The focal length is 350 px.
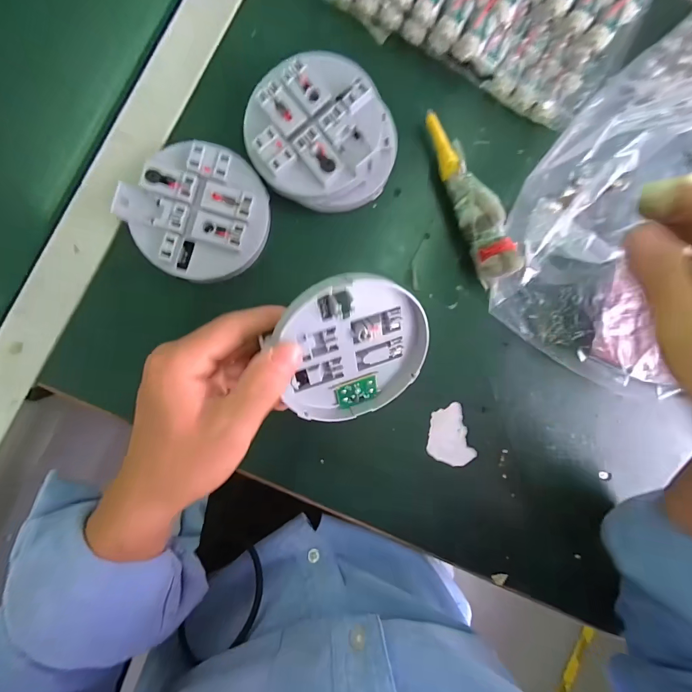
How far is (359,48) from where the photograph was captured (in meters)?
0.298

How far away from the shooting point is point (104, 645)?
0.694ft

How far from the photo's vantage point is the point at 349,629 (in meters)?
0.226

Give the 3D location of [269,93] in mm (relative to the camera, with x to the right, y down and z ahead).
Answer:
(-56, -187, 259)

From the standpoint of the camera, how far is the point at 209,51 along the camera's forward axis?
0.285m

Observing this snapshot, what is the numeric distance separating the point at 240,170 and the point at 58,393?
0.774 feet

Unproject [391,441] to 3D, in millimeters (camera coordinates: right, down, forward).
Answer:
(52, 110, 401)

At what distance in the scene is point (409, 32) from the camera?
296 mm

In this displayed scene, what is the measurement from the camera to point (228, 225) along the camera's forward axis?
0.266m

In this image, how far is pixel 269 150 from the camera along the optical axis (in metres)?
0.259

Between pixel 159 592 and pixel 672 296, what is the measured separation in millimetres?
370

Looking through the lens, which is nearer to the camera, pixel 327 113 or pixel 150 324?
pixel 327 113

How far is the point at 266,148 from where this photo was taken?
259 millimetres

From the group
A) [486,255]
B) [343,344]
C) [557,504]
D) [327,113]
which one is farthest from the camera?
[557,504]

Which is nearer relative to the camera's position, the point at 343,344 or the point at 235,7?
the point at 343,344

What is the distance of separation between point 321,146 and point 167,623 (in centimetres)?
35.3

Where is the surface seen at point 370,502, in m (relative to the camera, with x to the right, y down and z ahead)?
(0.027, 0.172, 0.383)

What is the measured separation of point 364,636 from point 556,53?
0.476 meters

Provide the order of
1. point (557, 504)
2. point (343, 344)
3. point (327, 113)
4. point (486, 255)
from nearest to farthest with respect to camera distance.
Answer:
point (343, 344) → point (327, 113) → point (486, 255) → point (557, 504)

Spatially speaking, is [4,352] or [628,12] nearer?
[4,352]

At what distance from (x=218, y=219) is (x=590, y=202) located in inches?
12.03

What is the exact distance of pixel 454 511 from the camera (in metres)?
0.366

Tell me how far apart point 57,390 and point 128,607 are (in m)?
0.174
